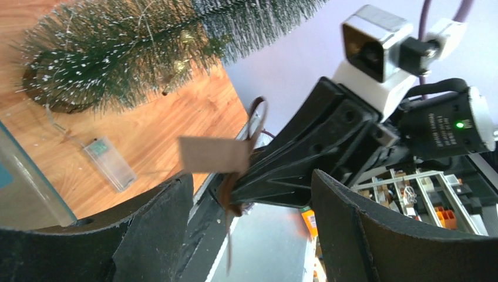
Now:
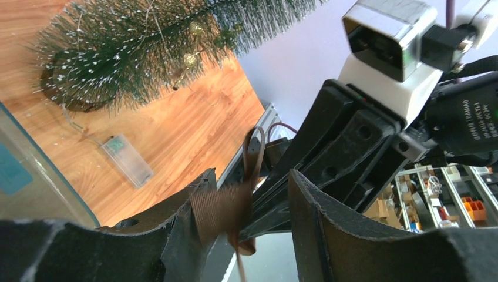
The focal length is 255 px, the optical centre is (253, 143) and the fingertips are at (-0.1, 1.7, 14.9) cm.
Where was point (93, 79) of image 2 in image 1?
[80, 80]
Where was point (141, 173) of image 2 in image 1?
[124, 176]
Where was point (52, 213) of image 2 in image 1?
[29, 216]
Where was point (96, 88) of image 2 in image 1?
[82, 90]
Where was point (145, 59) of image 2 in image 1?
[134, 63]
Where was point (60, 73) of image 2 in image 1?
[45, 74]
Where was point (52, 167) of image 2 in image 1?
[34, 168]
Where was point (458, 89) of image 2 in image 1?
[425, 104]
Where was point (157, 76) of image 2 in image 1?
[146, 81]
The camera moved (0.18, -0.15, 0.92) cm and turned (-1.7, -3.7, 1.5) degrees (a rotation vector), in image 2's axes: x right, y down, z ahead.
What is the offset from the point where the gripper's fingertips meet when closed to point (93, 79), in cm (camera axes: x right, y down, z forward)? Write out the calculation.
Same point in image 1: (80, 80)
Lens distortion: small
Corrected for the turn = (80, 80) rotated by (1.7, 3.7, -1.5) degrees = (100, 79)
Disparity in x = 100 - 93 = 7 px, too small to triangulate
Depth by eye ≈ 24.7 cm
Right of the camera ≈ -15.8 cm
Down from the camera ≈ -6.3 cm
Offset = (right, down, depth) - fingertips = (-15.8, -6.3, 24.7) - (-0.1, 1.7, 14.9) = (-15.7, -8.0, 9.8) cm
Is that point where the fingertips would close? no
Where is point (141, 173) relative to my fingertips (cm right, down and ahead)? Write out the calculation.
Same point in image 1: (124, 176)
Lens distortion: small
Corrected for the turn = (124, 176) rotated by (1.7, 3.7, -1.5) degrees = (145, 171)
Disparity in x = 145 - 141 = 4 px, too small to triangulate
Depth by eye ≈ 36.5 cm
Right of the camera = (x - centre x) × depth / focal length = (141 - 253) × 36.5 / 255 = -16.0 cm
Down from the camera = (y - centre y) × depth / focal length = (173 - 143) × 36.5 / 255 = 4.3 cm
Offset = (right, down, depth) - fingertips = (-16.0, 4.3, 36.5) - (-0.1, 1.7, 14.9) = (-15.9, 2.6, 21.6) cm
Is that point where the fingertips would close? no
